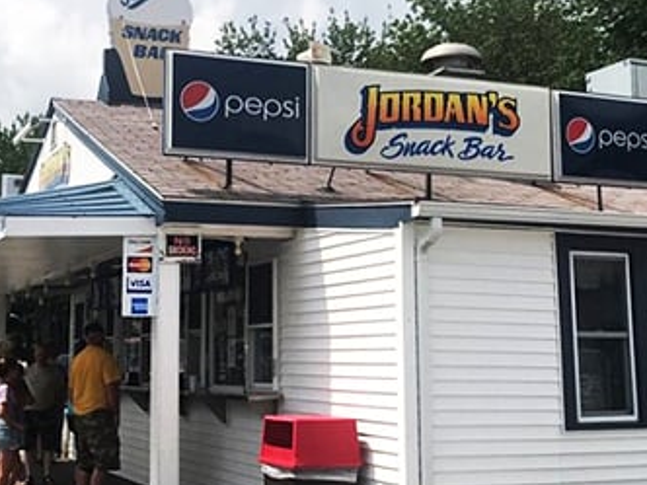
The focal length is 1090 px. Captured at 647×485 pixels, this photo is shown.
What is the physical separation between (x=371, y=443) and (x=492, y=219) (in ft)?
6.64

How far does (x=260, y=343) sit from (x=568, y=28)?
25.6 metres

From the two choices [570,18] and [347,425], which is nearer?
[347,425]

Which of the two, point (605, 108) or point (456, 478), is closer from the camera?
point (456, 478)

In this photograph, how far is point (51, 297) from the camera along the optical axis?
17.9m

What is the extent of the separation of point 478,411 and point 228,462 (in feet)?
11.7

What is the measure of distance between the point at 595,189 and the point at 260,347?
4.28 m

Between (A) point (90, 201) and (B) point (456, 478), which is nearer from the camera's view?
(B) point (456, 478)

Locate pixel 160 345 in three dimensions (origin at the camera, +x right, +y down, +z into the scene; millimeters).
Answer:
(-1370, 867, 9175)

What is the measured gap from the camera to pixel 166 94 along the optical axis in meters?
9.73

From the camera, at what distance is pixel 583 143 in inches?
434

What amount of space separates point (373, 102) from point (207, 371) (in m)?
3.70

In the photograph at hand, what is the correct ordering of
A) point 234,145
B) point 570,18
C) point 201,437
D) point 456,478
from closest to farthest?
point 456,478
point 234,145
point 201,437
point 570,18

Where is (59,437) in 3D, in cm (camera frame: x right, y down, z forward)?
(-331, 244, 1365)

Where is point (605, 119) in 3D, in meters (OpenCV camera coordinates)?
(2.85, -1.25, 11.17)

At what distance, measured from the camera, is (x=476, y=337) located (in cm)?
872

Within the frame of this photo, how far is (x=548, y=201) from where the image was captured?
11555 mm

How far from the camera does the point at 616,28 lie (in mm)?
29453

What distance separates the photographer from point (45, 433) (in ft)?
43.5

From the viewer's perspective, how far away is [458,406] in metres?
8.54

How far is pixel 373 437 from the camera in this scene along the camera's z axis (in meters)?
8.75

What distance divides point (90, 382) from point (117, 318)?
12.3 feet

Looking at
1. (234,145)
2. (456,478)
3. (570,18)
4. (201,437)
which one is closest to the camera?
(456,478)
